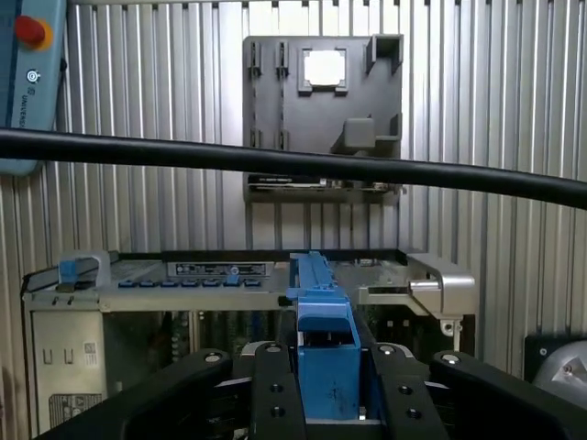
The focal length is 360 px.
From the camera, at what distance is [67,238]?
1.614 ft

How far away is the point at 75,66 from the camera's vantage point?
0.476 m

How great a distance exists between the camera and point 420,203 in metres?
0.488

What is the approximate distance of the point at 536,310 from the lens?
0.496 m

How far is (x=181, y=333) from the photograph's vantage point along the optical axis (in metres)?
0.484

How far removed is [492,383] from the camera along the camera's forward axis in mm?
91

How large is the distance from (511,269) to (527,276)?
24mm

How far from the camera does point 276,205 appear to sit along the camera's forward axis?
19.35 inches

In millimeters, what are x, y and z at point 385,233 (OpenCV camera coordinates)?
(126, 13, 491)

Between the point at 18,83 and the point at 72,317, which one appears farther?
the point at 18,83

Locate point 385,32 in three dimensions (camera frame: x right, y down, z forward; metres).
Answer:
(0.122, -0.252, 0.471)

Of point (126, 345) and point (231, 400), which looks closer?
point (231, 400)

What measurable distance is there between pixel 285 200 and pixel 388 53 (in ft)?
0.760

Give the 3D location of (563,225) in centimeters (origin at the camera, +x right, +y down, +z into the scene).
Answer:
(36.8, 0.1, 48.6)

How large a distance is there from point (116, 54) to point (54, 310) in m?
0.338

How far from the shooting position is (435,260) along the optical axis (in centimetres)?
38.8

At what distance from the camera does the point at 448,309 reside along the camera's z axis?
1.063 ft

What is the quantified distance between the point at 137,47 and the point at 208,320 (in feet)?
1.230

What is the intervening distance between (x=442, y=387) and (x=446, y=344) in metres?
0.285

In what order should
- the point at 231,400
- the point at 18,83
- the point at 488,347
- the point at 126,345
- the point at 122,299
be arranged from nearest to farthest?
the point at 231,400
the point at 122,299
the point at 126,345
the point at 18,83
the point at 488,347

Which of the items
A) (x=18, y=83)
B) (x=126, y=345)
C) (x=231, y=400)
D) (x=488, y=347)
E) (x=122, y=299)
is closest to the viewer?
(x=231, y=400)

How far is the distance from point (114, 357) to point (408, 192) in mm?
398
